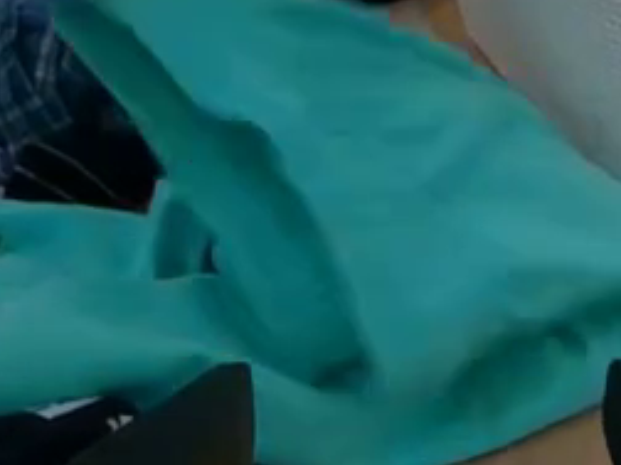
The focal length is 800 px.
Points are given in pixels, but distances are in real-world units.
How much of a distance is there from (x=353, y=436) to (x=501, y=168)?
0.11 metres

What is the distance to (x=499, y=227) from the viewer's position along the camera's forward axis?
279 mm

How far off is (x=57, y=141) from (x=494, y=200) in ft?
1.11

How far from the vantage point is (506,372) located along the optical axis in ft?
0.93

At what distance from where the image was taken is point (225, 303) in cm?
31.0

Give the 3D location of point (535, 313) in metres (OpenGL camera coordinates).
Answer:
(0.077, -0.028, -0.269)

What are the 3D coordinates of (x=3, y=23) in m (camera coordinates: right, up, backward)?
(-0.204, 0.140, -0.547)

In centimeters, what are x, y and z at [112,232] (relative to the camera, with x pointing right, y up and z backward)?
(-9.3, 0.0, -38.1)

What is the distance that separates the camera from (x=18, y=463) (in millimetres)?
245

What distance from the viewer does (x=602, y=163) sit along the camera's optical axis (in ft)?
1.15

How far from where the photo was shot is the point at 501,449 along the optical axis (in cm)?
28.2

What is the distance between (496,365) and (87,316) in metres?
0.15

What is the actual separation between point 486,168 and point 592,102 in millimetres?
81

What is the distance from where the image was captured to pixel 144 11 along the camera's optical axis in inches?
11.23

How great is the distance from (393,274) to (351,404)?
50 mm

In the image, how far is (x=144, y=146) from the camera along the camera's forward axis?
543 millimetres

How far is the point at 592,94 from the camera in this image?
33.4cm
